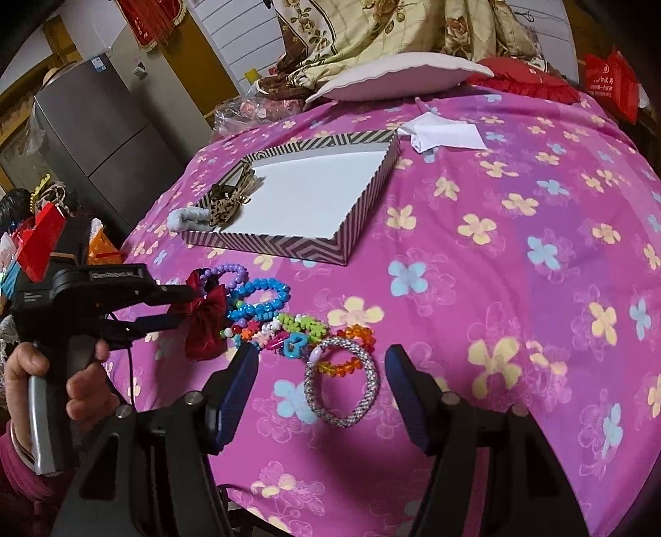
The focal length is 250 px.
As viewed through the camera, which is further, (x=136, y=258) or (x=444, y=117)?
(x=136, y=258)

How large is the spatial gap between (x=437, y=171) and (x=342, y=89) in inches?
13.74

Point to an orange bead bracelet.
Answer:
(363, 333)

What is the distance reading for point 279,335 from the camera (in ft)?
0.658

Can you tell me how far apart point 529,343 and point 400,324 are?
10.2 cm

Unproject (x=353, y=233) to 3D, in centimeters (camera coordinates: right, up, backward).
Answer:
(3.3, 4.7, -23.6)

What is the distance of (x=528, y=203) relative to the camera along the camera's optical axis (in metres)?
0.193

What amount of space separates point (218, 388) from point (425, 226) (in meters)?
0.223

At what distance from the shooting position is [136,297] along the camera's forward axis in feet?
0.575

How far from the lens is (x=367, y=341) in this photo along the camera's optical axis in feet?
0.590

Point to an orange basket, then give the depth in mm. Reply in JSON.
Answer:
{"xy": [103, 248], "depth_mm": 490}

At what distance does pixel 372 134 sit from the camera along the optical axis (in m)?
0.322

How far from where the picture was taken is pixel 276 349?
194 millimetres

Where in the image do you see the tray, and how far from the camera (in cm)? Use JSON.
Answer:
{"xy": [364, 207], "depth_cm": 24.3}

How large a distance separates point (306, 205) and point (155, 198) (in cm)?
138.9

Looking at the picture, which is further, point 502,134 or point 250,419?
point 502,134

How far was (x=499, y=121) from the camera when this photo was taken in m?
0.302

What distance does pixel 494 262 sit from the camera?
177mm

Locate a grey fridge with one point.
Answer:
(103,136)

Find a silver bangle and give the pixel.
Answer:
(341, 386)

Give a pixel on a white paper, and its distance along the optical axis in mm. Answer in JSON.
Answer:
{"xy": [446, 134], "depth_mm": 292}

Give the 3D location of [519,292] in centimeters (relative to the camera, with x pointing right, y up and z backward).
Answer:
(15.7, -0.8, -15.3)
